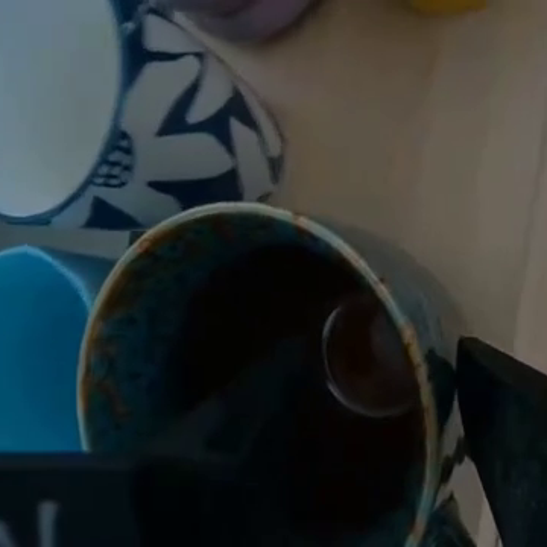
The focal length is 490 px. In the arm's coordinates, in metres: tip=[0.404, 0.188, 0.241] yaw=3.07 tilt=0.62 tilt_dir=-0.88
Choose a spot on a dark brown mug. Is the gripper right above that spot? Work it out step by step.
Dark brown mug: at (268, 379)
Where the gripper would land: (525, 334)
Error right in the picture ≈ -0.009 m
Error up in the picture ≈ -0.001 m
Picture right, in the arm's axes = (cos(yaw), sin(yaw)) = (cos(3.07), sin(3.07)) = (-0.997, 0.072)
Picture up, in the arm's axes = (-sin(yaw), cos(yaw)) = (-0.072, -0.997)
Move = error right × picture right + error up × picture up = -0.009 × (-0.997, 0.072) + (-0.001) × (-0.072, -0.997) = (0.009, 0.000) m
Target = tip + move = (0.404, 0.188) + (0.009, 0.000) = (0.413, 0.188) m
Length of the move = √(0.009² + 0.000²) = 0.009 m
Lined up (within 0.02 m)? 0.009 < 0.02, so yes
